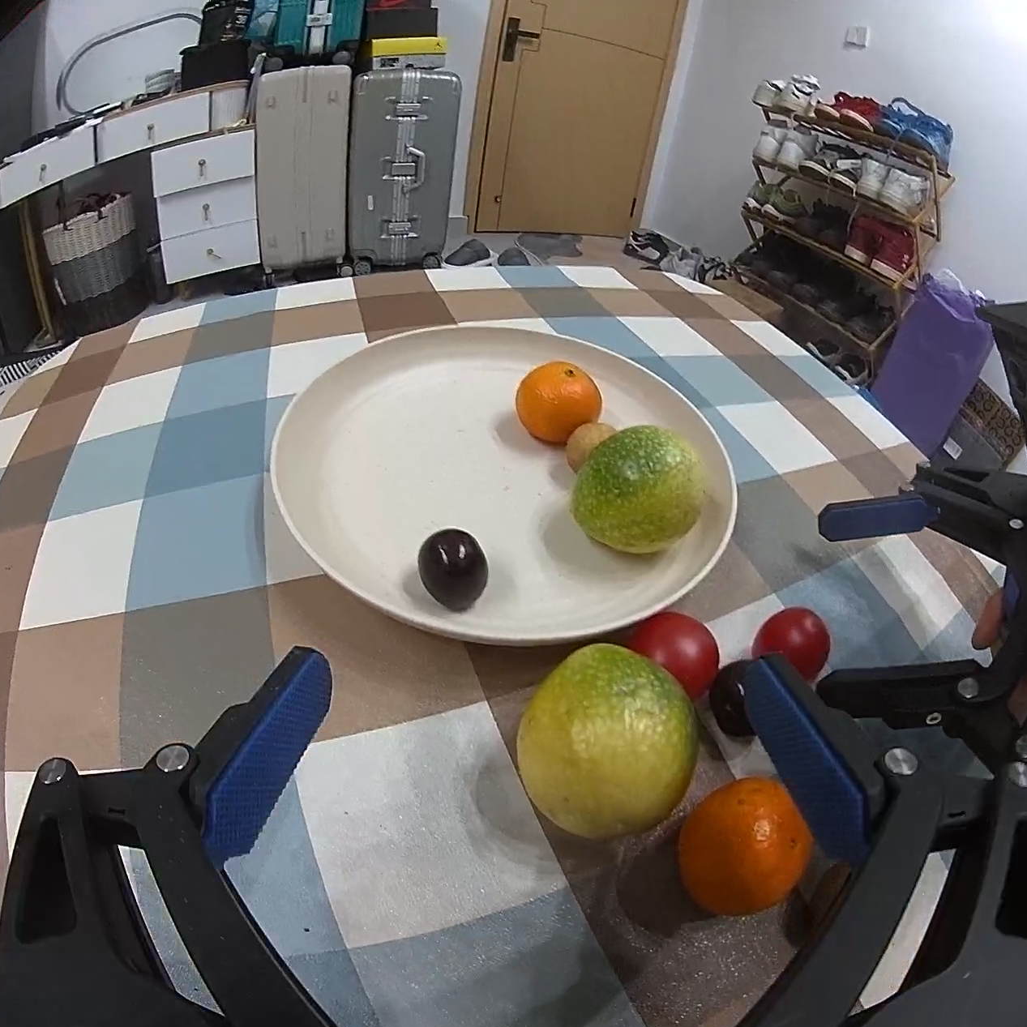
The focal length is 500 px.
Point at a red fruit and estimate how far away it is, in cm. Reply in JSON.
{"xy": [674, 642], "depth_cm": 14.3}
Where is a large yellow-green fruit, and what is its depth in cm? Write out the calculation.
Pixel: (639, 492)
Endpoints: (621, 550), (659, 427)
Apparent span = sqrt((659 - 621)**2 + (550 - 427)**2) = 129 px
True span ~ 4.7 cm
Depth = focal length * true span / apparent span = 500 * 4.7 / 129 = 18.2 cm
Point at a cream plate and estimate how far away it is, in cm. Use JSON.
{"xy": [409, 440], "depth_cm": 22.8}
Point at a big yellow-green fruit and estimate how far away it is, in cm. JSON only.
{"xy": [607, 741], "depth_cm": 10.2}
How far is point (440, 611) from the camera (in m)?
0.164
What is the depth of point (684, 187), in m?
1.973
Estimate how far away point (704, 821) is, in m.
0.106
